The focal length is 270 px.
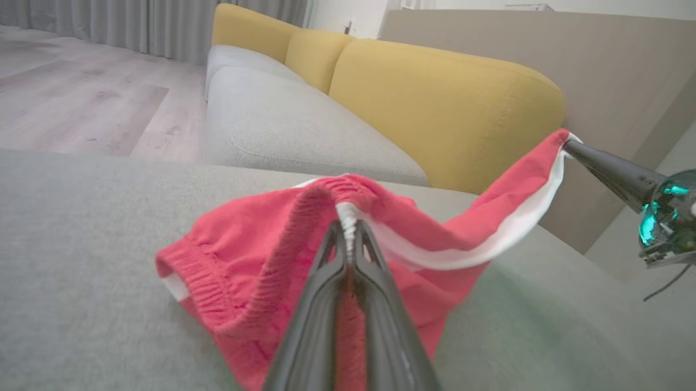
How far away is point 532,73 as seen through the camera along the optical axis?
67.5cm

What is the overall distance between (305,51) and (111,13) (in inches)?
85.99

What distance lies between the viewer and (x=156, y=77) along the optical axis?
200.1cm

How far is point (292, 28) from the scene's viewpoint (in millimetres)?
2359

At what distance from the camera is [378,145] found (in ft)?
2.468

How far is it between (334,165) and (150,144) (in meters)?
0.945

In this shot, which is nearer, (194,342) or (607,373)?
(194,342)

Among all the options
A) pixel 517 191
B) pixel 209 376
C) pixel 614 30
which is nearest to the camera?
pixel 209 376

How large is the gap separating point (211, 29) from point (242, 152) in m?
3.170

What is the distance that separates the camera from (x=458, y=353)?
0.646 ft

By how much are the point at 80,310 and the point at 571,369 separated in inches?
14.46

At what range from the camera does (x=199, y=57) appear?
113.62 inches

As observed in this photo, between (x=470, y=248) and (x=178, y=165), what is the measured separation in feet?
1.066

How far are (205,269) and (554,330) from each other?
321 mm

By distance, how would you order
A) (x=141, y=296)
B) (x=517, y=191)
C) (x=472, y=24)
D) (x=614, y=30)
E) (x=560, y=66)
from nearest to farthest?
(x=141, y=296), (x=517, y=191), (x=614, y=30), (x=560, y=66), (x=472, y=24)

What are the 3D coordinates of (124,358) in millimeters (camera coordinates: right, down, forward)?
(-114, 77, 130)

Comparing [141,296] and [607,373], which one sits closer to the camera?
[141,296]

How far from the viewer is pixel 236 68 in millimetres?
1224

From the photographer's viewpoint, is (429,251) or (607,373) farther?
(607,373)

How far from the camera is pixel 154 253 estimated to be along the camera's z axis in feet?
0.613

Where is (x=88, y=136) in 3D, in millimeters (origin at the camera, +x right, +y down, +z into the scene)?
(-1018, -283, 995)

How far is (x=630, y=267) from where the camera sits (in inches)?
29.12

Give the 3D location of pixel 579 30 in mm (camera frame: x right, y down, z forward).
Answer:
(685, -529, 745)
